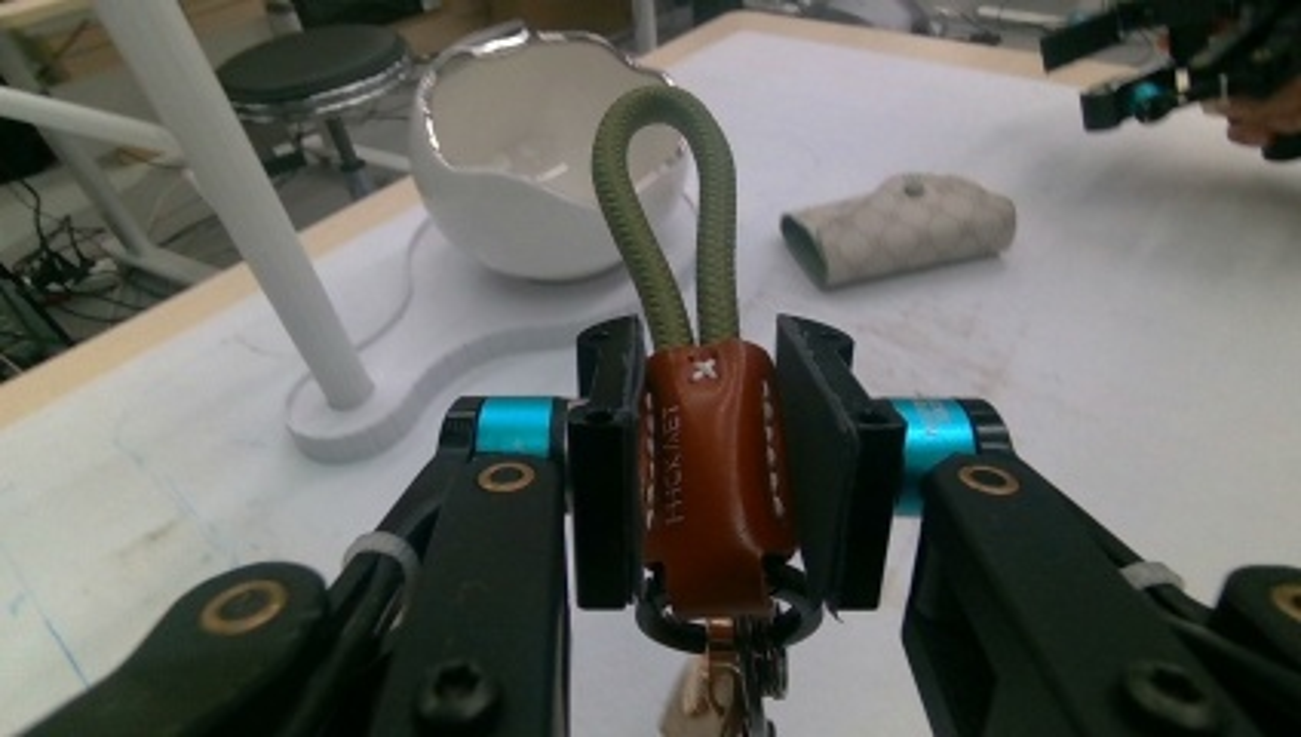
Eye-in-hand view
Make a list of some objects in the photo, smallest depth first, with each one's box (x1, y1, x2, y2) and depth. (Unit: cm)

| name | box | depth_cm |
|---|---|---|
| white stand | [95, 0, 374, 411] | 17.9 |
| white stand | [288, 200, 697, 461] | 33.1 |
| white ceramic bowl | [411, 28, 687, 279] | 34.7 |
| black round stool | [218, 25, 411, 200] | 100.5 |

